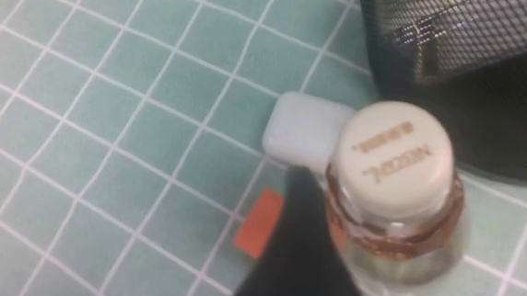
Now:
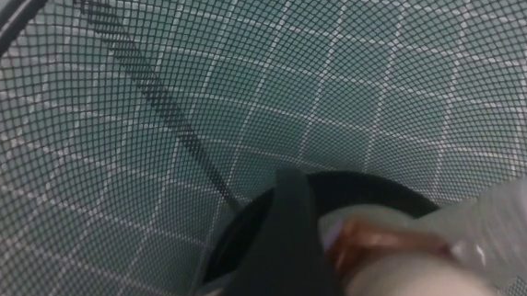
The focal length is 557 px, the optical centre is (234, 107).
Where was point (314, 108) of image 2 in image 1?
out of view
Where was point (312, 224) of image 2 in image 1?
on the gripper
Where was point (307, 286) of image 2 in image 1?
on the gripper
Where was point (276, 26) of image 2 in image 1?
out of view
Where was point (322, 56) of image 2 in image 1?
out of view
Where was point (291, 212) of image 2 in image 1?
on the gripper
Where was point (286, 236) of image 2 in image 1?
on the gripper
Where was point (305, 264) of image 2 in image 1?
on the gripper
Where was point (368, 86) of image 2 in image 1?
out of view
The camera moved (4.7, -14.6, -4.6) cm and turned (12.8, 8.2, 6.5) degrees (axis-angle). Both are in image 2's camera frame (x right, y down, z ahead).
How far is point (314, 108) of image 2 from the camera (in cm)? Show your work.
Same point in image 1: out of view, so can't triangulate
Depth by eye ~ 41.2 cm
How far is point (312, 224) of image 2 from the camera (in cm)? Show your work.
Same point in image 1: it moves with the camera, so can't triangulate
Depth by eye ~ 9.1 cm
